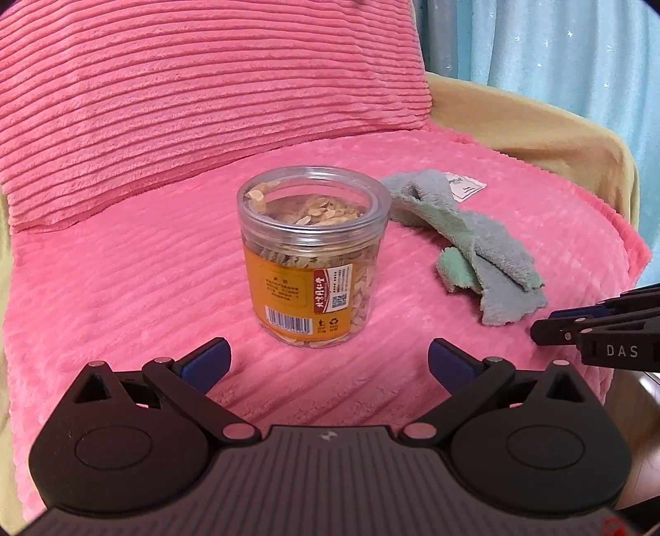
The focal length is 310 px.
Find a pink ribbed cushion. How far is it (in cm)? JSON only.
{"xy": [122, 99], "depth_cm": 30.5}
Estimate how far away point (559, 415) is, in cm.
5.3
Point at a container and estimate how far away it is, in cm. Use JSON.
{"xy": [312, 226], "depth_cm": 15.1}
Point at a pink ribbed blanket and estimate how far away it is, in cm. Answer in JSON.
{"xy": [145, 280], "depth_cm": 24.4}
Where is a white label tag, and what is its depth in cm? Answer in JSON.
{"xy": [464, 186], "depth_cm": 40.7}
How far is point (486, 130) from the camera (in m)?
0.626
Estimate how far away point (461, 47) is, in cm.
62.8
